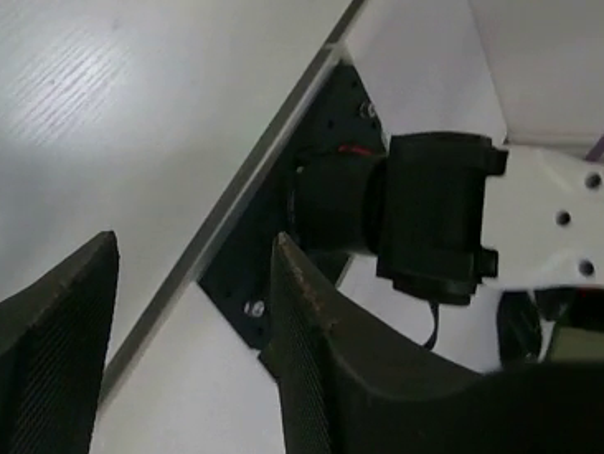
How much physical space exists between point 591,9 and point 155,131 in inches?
16.34

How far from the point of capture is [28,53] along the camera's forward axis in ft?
0.861

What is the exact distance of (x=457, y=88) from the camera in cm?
60.6

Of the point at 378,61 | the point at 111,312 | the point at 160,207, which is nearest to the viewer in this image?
the point at 111,312

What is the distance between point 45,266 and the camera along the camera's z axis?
282 mm

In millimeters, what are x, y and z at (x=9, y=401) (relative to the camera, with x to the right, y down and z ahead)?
(-33, 20, 71)

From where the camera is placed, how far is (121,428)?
1.052 feet

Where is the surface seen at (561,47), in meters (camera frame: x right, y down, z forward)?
(0.232, -0.163, 0.603)

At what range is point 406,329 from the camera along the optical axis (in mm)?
571

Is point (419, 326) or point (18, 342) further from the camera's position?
point (419, 326)

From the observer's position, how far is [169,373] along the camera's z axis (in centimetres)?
34.4

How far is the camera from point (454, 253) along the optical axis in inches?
12.69

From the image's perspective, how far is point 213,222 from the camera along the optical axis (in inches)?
14.57

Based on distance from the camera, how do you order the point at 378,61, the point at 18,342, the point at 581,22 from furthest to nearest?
the point at 581,22 > the point at 378,61 > the point at 18,342

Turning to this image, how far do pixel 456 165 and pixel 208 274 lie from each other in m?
0.142

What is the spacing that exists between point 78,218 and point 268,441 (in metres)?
0.202

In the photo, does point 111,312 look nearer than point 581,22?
Yes

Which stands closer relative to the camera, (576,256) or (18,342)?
(18,342)

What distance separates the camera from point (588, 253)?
0.283m

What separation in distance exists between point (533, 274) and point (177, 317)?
0.175 meters

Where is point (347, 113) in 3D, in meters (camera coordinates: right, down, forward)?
(0.031, -0.079, 0.451)

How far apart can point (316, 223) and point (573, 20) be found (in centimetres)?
33.5

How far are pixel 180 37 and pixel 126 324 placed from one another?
152 millimetres
